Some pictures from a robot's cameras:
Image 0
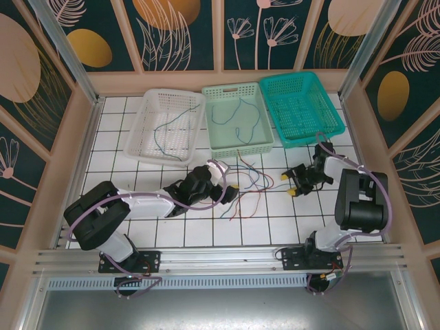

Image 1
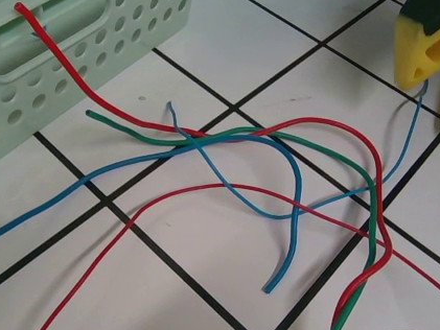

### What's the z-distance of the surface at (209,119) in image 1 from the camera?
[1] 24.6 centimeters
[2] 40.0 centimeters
[1]

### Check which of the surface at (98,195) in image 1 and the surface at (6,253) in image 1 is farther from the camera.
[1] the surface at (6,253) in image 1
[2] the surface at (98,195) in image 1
[2]

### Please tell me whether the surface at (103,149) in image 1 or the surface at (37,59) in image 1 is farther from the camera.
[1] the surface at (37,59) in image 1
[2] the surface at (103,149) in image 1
[2]

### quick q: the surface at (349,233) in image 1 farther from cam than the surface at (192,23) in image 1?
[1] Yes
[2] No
[2]

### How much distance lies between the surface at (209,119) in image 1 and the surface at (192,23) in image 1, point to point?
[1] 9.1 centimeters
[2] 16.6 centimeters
[1]

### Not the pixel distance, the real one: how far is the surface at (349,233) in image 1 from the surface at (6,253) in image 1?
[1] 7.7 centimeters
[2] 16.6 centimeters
[2]

